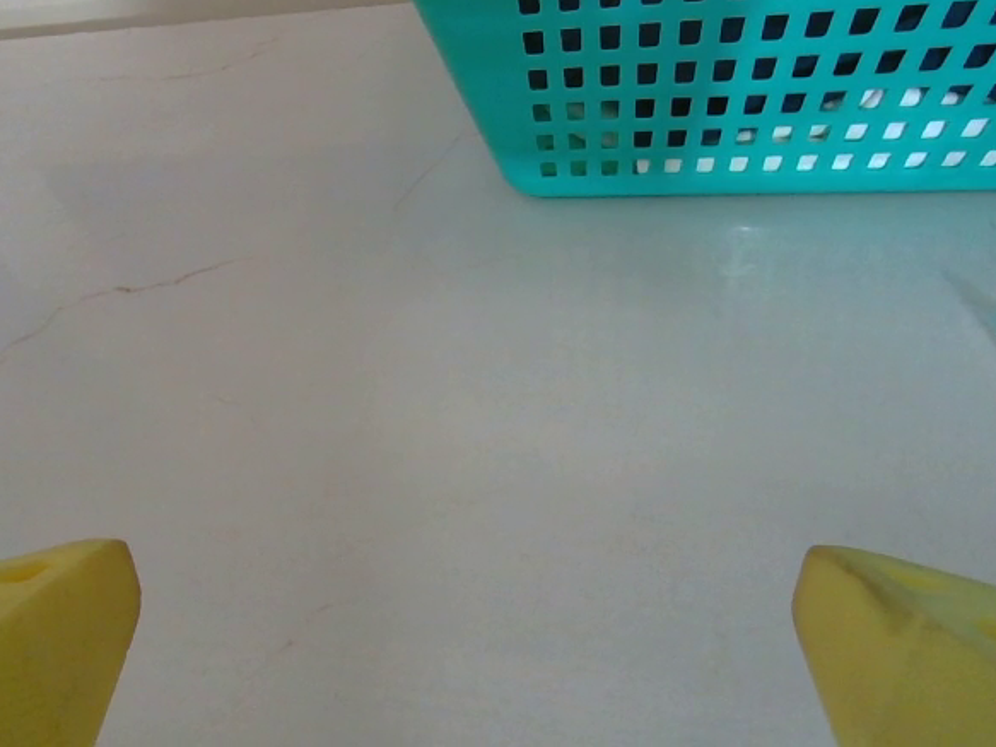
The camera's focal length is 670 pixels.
Getting the TCP in line with the teal basket located at [735, 81] takes 0.077m to the right and 0.052m up.
In the pointing direction, the distance still to close between the jaws and the teal basket located at [735, 81] is 0.137m.
